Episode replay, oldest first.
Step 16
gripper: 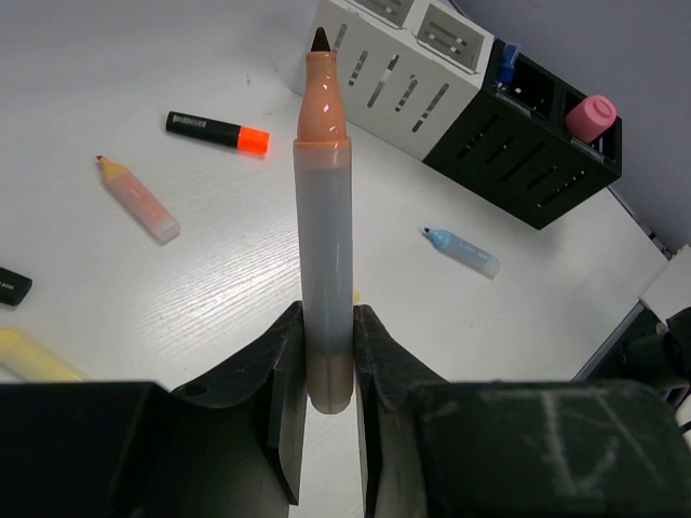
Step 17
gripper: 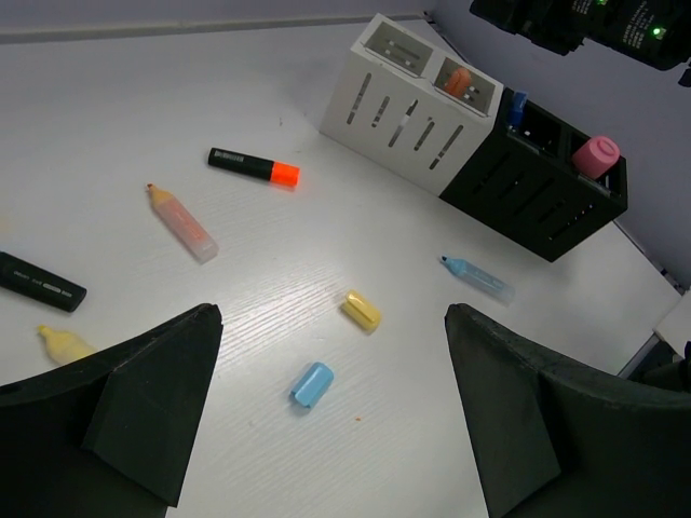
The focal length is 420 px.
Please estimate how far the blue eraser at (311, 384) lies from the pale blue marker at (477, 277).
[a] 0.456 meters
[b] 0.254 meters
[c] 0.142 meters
[b] 0.254 meters
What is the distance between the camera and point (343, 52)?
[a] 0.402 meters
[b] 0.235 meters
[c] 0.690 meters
[c] 0.690 meters
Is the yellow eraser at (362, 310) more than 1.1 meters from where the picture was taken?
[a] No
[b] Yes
[a] No
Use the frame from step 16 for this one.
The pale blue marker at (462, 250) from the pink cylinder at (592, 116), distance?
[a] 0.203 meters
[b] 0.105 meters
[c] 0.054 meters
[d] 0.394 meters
[a] 0.203 meters
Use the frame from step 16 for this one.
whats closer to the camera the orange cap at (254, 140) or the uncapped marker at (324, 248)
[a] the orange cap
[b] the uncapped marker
[b] the uncapped marker
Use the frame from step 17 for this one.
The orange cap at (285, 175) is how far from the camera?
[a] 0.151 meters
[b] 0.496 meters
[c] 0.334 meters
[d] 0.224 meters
[b] 0.496 meters
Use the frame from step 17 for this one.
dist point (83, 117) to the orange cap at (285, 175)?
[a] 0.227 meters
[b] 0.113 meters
[a] 0.227 meters
